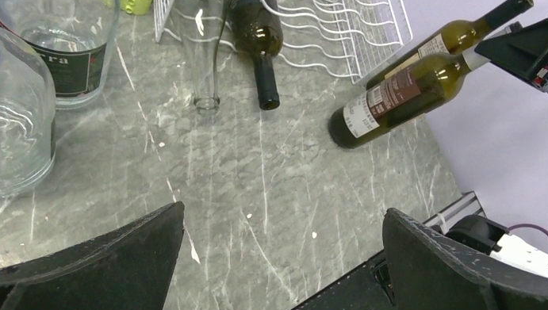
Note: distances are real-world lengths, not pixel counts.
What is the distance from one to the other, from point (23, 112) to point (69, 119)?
153 millimetres

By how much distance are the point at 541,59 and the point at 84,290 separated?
1.477ft

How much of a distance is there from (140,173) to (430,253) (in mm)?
372

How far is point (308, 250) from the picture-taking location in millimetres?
483

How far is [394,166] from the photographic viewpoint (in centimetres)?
64.7

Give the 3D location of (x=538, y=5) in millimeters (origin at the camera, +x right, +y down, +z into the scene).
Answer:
(476, -271, 593)

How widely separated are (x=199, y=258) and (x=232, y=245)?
0.147ft

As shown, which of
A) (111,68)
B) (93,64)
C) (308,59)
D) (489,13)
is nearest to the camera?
(93,64)

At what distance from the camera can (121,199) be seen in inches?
15.23

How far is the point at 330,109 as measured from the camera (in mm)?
610

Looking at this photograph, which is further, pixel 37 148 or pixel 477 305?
pixel 37 148

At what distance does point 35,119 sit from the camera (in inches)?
10.12

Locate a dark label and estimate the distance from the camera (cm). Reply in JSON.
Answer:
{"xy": [77, 70], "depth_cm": 32.9}

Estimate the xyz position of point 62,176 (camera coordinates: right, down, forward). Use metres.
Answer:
(-0.219, 0.023, 0.367)

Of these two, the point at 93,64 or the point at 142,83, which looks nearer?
the point at 93,64

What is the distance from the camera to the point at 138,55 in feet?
1.516

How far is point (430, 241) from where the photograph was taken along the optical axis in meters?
0.099

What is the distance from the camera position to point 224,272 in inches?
16.24

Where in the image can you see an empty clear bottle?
[205, 74]

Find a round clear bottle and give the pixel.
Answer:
(1, 129)
